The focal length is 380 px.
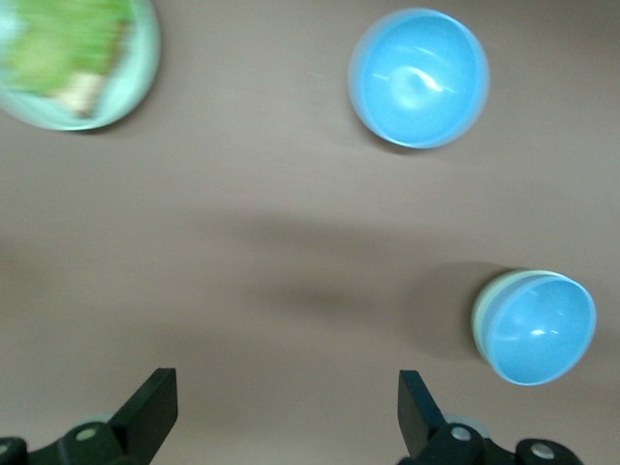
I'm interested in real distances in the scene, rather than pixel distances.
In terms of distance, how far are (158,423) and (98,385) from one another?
0.487 m

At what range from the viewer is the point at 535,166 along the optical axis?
45.5cm

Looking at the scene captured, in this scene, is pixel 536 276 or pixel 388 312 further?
pixel 388 312

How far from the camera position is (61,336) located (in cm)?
51.3

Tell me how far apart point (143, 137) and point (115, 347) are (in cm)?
28.7

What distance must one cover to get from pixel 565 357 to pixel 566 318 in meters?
0.047

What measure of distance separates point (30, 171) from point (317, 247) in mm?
377

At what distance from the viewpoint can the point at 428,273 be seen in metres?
0.484

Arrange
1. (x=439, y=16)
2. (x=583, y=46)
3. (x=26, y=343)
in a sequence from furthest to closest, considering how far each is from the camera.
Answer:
1. (x=26, y=343)
2. (x=583, y=46)
3. (x=439, y=16)

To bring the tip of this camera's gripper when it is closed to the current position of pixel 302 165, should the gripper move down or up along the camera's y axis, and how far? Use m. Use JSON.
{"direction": "up", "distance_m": 0.150}

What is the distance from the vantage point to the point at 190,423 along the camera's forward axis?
53.3 centimetres

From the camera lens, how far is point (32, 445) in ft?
1.798

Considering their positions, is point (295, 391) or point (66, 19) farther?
point (295, 391)

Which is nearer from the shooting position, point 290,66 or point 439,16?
point 439,16

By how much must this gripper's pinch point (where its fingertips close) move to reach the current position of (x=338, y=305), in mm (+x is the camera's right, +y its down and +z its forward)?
(44, 28, 330)

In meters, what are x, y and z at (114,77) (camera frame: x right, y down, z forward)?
(-0.235, -0.189, 0.441)

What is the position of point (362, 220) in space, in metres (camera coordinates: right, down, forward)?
(0.062, -0.020, 0.472)

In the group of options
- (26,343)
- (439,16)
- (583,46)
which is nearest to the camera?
(439,16)

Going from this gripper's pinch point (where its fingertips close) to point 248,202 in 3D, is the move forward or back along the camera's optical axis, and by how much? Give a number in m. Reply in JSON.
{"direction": "forward", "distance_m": 0.305}

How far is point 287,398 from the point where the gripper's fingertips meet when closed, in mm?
394

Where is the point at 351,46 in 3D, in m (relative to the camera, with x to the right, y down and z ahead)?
(0.044, -0.222, 0.435)

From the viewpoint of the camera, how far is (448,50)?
1.353 ft

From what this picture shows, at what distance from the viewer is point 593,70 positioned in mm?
432

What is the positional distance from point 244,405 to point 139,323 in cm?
18.4

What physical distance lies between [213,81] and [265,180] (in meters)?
0.132

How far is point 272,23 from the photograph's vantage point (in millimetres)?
433

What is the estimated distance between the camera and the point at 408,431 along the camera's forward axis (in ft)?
0.435
